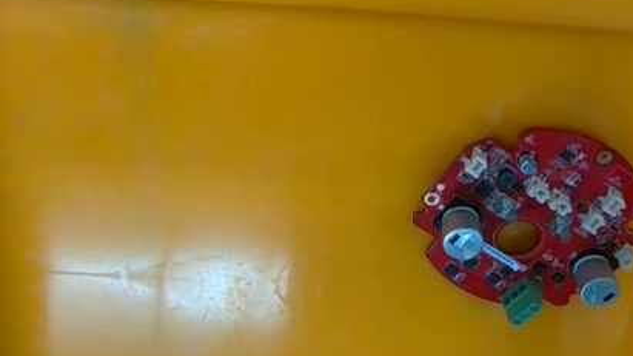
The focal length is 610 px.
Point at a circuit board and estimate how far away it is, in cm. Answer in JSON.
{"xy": [570, 196], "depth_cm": 24.4}
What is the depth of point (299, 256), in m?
0.265
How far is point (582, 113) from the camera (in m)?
0.242
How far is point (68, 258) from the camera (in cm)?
26.3
